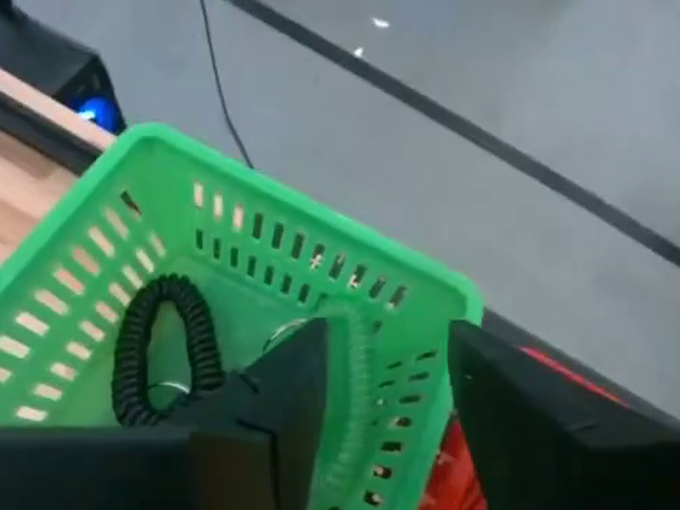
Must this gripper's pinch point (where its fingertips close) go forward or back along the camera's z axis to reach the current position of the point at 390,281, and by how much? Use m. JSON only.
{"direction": "forward", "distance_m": 0.027}

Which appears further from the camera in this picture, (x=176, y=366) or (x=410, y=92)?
(x=410, y=92)

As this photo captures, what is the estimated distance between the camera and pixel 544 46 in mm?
1689

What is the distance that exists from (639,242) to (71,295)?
5.318 feet

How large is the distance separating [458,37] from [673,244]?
3.292 feet

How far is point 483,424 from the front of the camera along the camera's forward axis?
0.084 metres

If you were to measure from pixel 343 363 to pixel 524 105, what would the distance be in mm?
1631

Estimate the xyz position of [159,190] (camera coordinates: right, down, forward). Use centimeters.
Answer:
(-5.5, -2.0, 14.2)

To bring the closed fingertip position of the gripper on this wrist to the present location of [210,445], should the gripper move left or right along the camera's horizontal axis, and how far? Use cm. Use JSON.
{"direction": "left", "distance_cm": 2.5}

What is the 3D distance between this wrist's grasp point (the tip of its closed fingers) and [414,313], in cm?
3.3

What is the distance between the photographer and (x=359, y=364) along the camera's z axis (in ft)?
0.484

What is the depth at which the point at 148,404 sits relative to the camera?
139 mm

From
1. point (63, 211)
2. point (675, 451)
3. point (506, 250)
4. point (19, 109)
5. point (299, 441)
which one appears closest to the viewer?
point (675, 451)

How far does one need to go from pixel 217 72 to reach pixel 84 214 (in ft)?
4.629

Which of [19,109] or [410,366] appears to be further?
[19,109]

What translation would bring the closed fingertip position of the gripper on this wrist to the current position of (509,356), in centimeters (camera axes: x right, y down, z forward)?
(1.7, -0.1, -2.6)

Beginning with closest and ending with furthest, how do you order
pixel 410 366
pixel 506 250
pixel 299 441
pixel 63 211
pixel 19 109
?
pixel 299 441 < pixel 63 211 < pixel 410 366 < pixel 19 109 < pixel 506 250

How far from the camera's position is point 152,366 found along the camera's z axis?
0.150 meters

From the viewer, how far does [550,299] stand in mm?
1262

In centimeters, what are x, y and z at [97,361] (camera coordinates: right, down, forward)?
(-7.8, 3.5, 14.9)

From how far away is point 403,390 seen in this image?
13.5cm

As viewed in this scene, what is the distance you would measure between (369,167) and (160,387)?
124.0 cm

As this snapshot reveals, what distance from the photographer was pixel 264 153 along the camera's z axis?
1.303 metres

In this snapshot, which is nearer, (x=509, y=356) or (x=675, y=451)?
(x=675, y=451)

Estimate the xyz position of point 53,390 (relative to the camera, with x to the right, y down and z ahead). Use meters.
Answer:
(-0.086, 0.041, 0.139)

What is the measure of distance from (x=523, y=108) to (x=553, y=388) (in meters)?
1.671

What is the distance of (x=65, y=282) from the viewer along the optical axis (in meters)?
0.127
